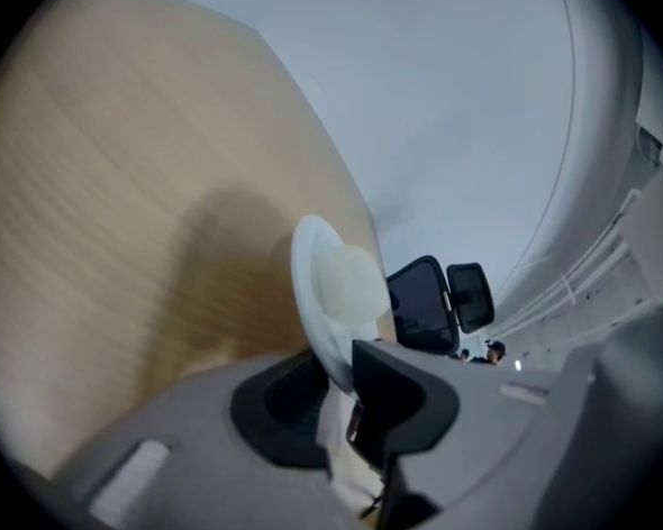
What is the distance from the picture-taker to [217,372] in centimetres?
6.1

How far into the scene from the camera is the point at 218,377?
2.23 inches

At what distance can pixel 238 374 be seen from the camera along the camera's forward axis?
6.1cm

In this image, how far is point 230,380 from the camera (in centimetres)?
5.7

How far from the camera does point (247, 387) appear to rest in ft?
0.176
